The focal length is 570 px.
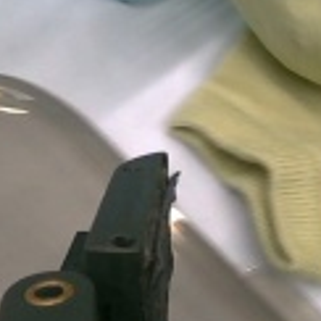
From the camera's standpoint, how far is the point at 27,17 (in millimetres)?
185

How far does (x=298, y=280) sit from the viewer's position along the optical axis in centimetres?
15.1

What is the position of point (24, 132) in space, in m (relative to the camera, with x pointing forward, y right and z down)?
(0.162, -0.037, -0.008)

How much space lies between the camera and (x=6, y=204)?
0.15m

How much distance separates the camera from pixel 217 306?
5.71 inches

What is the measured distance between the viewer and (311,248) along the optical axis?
5.84 inches

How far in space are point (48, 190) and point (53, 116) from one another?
0.91 inches

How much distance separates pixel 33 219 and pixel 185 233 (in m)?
0.04

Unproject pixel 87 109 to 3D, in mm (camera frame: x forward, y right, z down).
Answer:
(171, -21, -15)

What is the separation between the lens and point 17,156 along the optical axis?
0.520ft

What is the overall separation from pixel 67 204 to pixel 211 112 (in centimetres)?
5.0

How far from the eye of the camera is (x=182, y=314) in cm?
14.3

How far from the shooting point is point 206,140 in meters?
0.17

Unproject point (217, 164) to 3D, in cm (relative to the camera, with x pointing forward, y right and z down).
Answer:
(16.3, 1.6, 0.1)

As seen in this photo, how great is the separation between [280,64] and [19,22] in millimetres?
84

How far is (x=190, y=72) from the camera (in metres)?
0.18
